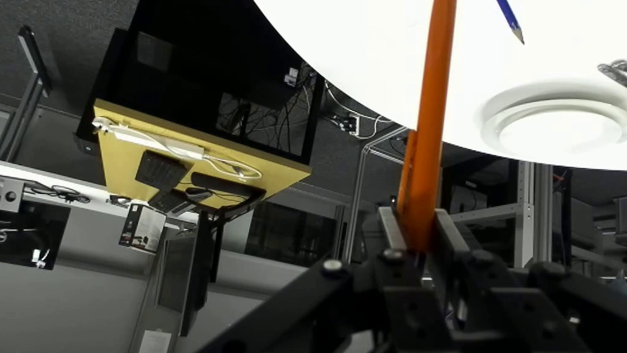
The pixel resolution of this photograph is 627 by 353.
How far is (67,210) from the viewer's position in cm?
231.8

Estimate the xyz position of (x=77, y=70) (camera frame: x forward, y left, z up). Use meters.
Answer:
(2.583, 1.328, 0.596)

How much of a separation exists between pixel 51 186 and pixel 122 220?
123.1 cm

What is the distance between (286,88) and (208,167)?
35.2cm

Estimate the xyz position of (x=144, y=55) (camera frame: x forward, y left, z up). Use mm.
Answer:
(1374, 508, 364)

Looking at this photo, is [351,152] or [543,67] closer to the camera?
[543,67]

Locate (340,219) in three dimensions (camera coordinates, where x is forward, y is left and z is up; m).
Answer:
(3.893, -0.246, -0.385)

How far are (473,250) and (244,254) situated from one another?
11.939ft

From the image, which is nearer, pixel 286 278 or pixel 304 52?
pixel 304 52

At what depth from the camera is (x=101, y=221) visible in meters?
3.335

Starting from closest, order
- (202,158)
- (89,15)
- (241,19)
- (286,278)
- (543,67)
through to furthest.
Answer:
(543,67) → (202,158) → (241,19) → (89,15) → (286,278)

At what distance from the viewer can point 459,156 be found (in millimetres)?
2580

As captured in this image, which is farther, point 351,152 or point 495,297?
point 351,152

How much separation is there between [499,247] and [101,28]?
2.235 metres

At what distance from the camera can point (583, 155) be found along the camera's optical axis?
83.6 cm

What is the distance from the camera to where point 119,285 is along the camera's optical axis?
3323mm

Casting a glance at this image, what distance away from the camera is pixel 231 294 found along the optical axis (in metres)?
3.568

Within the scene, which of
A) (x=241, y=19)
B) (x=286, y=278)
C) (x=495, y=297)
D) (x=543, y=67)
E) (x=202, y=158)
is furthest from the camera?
(x=286, y=278)

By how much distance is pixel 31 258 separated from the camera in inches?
87.96

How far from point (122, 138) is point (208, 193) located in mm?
512

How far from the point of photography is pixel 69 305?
10.450ft

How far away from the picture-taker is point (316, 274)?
117mm

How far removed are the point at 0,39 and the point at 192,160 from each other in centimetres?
174.2
